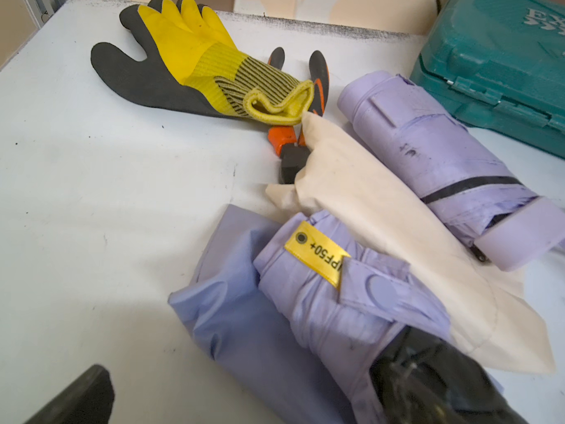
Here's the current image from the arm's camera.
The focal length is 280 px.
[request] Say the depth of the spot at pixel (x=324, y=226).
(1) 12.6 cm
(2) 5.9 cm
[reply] (1) 12.6 cm
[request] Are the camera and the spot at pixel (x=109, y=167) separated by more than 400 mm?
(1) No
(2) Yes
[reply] (1) No
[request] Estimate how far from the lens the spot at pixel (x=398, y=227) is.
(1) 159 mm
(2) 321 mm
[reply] (1) 159 mm
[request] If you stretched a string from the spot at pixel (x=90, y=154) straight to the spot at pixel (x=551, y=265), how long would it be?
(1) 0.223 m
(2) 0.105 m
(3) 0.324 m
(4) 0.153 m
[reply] (3) 0.324 m
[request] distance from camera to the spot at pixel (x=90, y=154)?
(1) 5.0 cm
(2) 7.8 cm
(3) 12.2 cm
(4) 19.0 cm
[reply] (4) 19.0 cm
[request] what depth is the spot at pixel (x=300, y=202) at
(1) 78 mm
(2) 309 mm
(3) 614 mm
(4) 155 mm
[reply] (4) 155 mm
